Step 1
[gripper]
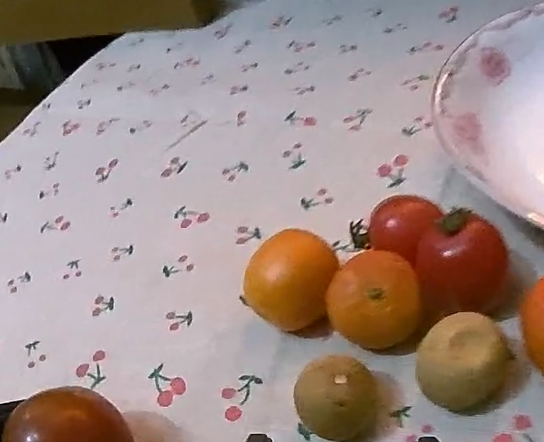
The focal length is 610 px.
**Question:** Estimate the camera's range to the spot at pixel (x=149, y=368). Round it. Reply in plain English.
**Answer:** The depth of the spot at pixel (x=149, y=368) is 22 centimeters.

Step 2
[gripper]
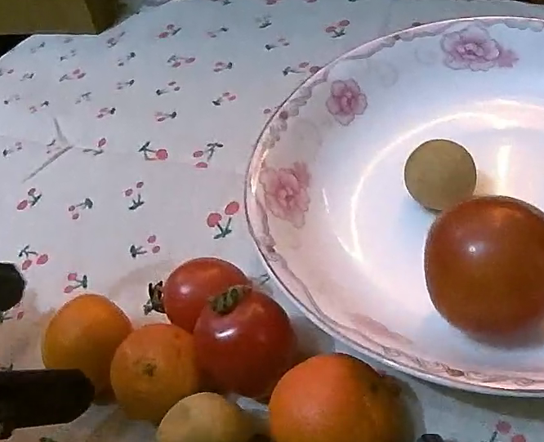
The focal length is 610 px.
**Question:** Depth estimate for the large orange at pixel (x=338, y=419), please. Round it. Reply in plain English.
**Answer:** From where the picture was taken, the large orange at pixel (x=338, y=419) is about 14 centimeters away.

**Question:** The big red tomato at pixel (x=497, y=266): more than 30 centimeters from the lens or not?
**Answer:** No.

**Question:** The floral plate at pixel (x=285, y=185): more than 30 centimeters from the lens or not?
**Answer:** No.

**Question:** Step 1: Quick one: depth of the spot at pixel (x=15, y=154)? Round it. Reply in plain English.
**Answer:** The depth of the spot at pixel (x=15, y=154) is 37 centimeters.

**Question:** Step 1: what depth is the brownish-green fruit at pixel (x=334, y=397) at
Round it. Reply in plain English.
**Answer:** In camera coordinates, the brownish-green fruit at pixel (x=334, y=397) has a depth of 16 centimeters.

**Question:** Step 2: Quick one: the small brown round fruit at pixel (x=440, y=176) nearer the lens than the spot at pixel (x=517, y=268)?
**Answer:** No.

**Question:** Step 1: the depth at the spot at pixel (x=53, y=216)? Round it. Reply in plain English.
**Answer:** Along the camera's viewing axis, the spot at pixel (x=53, y=216) is 31 centimeters out.

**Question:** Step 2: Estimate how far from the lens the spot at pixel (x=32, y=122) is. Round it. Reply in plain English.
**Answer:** The image puts the spot at pixel (x=32, y=122) at a depth of 34 centimeters.

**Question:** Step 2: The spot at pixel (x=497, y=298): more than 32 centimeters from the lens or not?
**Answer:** No.

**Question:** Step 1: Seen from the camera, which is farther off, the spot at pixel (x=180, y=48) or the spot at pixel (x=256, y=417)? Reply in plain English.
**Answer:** In terms of distance to the camera, between the spot at pixel (x=180, y=48) and the spot at pixel (x=256, y=417) the larger belongs to the spot at pixel (x=180, y=48).

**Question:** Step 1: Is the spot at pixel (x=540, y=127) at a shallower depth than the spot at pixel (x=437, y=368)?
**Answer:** No.

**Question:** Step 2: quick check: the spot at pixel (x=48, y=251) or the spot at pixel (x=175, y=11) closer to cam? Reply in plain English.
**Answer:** Looking at the spot at pixel (x=48, y=251) and the spot at pixel (x=175, y=11), what sits nearer the lens is the spot at pixel (x=48, y=251).

